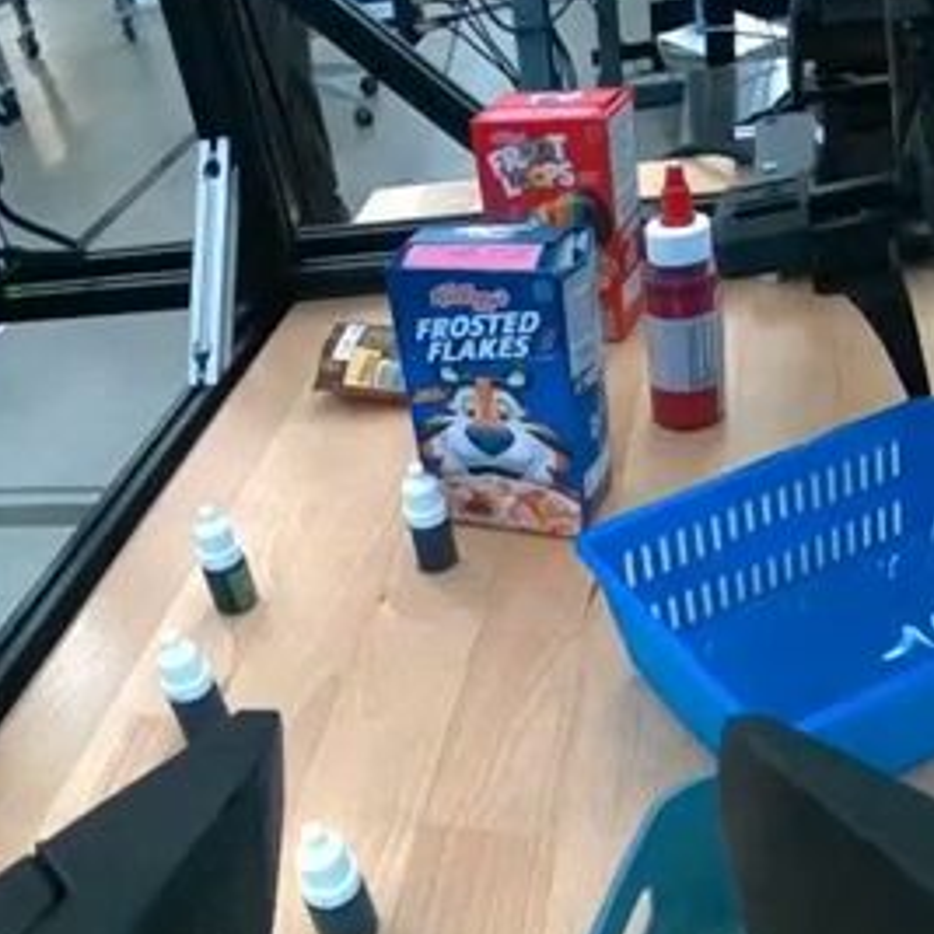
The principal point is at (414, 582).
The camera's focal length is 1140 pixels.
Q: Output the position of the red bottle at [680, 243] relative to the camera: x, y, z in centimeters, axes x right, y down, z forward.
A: (11.5, -13.9, 47.8)
